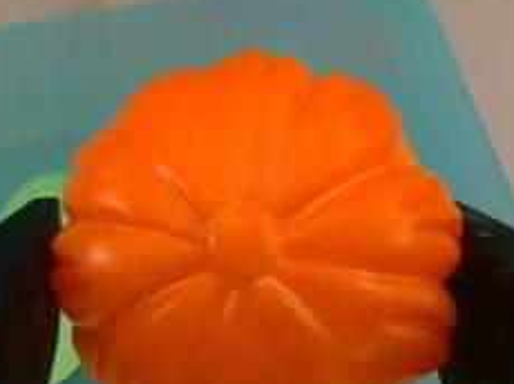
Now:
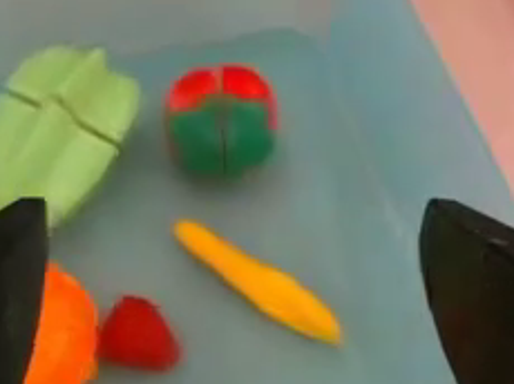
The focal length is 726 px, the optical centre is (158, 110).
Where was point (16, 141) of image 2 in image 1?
hidden
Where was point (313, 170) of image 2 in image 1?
hidden
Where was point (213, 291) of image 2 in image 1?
out of view
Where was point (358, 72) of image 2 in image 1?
hidden
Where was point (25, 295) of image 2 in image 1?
on the gripper
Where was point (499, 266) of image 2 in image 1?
on the gripper
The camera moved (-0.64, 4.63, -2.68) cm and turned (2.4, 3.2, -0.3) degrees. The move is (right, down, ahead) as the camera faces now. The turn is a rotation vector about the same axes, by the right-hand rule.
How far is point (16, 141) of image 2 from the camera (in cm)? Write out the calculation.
Match in image 1: hidden, so can't triangulate
Estimated depth ~ 24.9 cm
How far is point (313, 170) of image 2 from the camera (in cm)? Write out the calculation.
Match in image 1: hidden, so can't triangulate
Estimated depth ~ 28.7 cm
